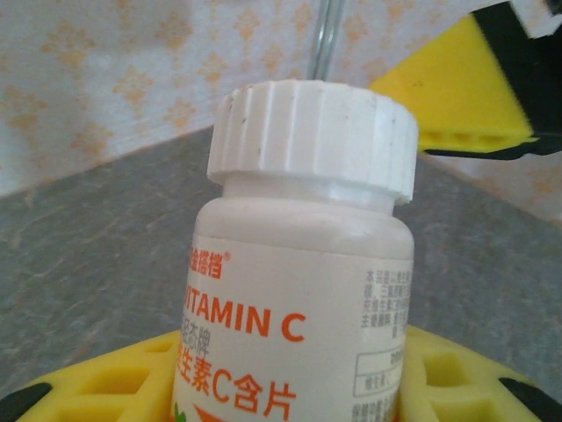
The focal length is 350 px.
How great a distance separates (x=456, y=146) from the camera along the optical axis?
13.9 centimetres

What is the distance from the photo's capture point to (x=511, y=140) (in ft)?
0.43

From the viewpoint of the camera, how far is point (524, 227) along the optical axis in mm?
522

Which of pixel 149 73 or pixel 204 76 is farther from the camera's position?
pixel 204 76

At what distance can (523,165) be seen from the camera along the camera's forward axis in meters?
0.58

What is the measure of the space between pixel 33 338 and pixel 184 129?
1.282ft

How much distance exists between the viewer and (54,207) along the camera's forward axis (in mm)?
422

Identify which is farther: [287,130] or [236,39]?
[236,39]

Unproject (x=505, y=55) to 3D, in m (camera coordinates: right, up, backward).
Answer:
(0.089, 0.061, -0.134)

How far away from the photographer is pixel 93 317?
0.32 m

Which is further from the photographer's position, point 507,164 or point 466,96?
point 507,164

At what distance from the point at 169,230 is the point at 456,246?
37.9 cm

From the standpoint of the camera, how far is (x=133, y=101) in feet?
1.63

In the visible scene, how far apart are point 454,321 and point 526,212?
0.989ft

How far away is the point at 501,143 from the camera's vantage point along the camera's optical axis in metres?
0.13

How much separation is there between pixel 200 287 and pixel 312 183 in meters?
0.03

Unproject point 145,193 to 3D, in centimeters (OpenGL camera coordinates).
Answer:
(-17.7, 2.4, -46.4)
